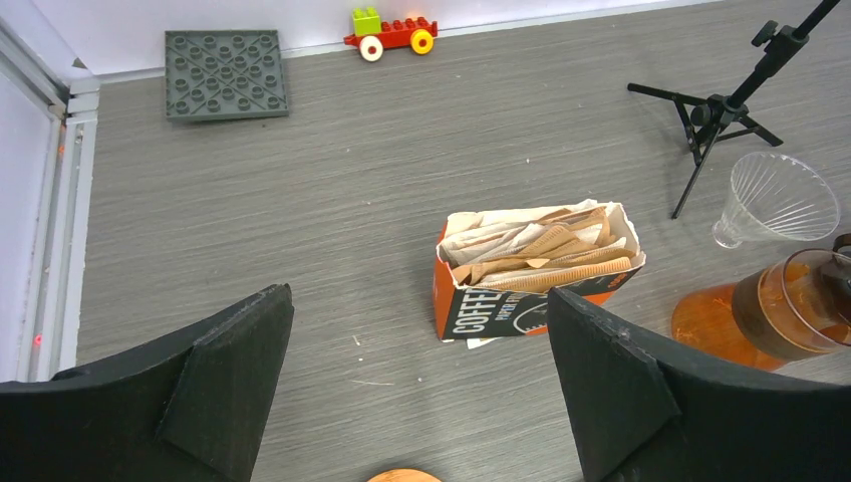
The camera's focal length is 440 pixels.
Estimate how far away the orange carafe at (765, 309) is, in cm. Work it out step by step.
Actual span ≈ 7.3 cm
Opposite edges: (754, 274), (782, 365)
Span in the image = √((782 − 754)² + (365 − 274)²) = 95 px
Depth = focal length × actual span / span in the image = 440 × 7.3 / 95 = 33.8 cm
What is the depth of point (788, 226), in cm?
41.6
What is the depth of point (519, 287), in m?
0.30
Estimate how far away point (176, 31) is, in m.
0.51
